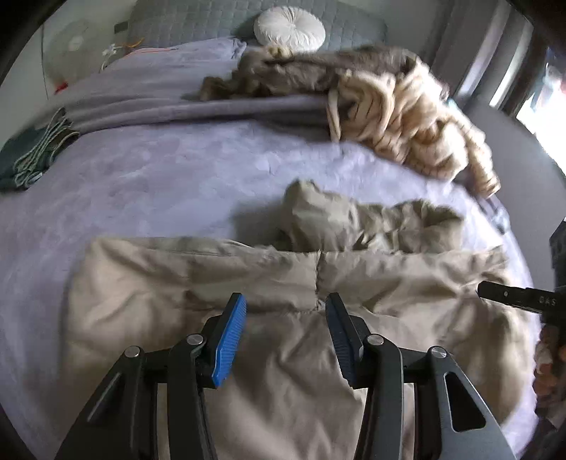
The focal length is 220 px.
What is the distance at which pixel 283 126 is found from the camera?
39.0cm

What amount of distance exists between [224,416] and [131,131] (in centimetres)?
44.5

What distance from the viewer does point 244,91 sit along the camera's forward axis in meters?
0.320

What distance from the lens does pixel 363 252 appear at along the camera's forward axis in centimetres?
18.1

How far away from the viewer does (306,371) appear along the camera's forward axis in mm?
138

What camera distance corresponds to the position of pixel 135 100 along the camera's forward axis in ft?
1.064

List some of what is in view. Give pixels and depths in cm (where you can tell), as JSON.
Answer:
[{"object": "lilac bed cover", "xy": [148, 176], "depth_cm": 24.8}, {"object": "grey quilted headboard", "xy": [184, 17]}]

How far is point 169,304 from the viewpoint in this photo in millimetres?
158

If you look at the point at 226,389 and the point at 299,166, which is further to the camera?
the point at 299,166

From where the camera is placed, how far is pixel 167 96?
36.2cm

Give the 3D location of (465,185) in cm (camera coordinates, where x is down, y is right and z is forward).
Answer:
(-15.3, 50.5, 43.2)

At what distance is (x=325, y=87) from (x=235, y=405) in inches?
17.15

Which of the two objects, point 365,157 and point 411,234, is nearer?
point 411,234

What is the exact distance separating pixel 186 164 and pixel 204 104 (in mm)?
145

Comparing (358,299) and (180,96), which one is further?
(180,96)

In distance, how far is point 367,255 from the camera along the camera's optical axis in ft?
0.586

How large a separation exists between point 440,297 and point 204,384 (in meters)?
0.236

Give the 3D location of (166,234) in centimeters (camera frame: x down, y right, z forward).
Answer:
(-0.7, -12.1, 20.8)
